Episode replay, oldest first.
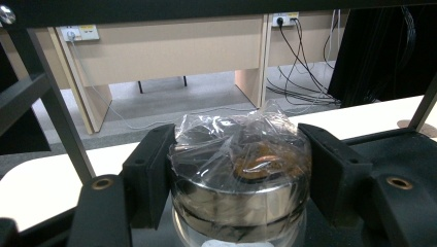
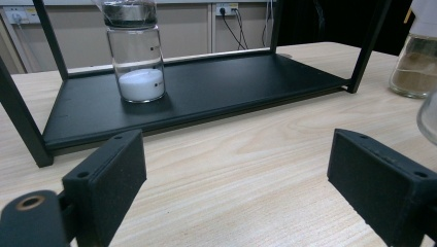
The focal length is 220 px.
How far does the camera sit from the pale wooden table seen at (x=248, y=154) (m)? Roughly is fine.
0.2 meters
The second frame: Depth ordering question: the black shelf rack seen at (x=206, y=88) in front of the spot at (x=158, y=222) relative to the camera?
No
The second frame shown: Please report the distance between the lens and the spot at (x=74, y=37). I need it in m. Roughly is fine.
1.3 meters
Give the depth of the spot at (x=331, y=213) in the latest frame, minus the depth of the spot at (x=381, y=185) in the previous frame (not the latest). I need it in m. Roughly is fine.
0.1 meters
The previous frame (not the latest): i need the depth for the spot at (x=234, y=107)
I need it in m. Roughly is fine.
1.8 meters
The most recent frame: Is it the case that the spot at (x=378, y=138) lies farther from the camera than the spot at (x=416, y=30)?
No
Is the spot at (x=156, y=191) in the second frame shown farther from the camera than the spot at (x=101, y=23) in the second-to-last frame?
Yes
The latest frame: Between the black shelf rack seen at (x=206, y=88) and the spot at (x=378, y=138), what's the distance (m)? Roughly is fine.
0.2 meters
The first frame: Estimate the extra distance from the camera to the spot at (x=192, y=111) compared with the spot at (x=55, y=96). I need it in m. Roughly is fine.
1.6 meters
